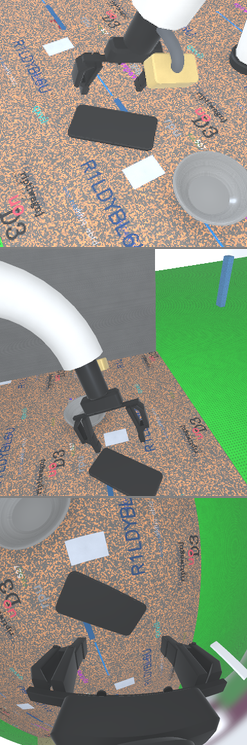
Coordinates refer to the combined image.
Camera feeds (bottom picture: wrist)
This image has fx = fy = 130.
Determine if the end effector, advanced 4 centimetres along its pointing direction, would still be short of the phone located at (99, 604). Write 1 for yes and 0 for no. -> 1
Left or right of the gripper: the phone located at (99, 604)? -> left
